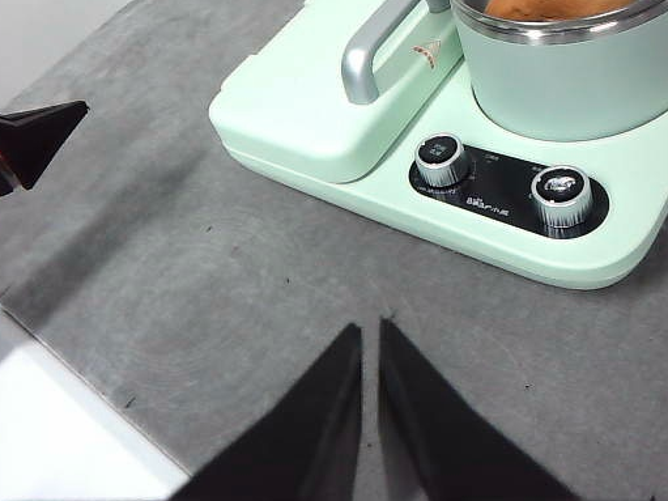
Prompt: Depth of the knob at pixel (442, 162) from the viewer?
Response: 38.5 cm from the camera.

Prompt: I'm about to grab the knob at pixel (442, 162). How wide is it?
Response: I'd say 3.3 cm.

